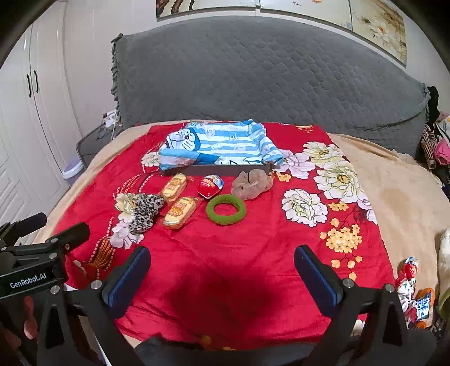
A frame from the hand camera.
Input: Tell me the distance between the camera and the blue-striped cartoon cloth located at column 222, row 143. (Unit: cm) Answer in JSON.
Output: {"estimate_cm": 58.6}
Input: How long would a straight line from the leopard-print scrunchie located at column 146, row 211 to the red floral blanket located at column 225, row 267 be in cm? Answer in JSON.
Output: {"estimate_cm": 19.6}
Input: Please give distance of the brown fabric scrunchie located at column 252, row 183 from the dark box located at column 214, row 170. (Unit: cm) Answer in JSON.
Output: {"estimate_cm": 12.5}
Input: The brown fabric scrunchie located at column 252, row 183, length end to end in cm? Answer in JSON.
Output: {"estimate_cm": 9.5}
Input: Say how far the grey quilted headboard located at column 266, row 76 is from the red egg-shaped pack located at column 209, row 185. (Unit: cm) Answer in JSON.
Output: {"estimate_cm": 64.7}
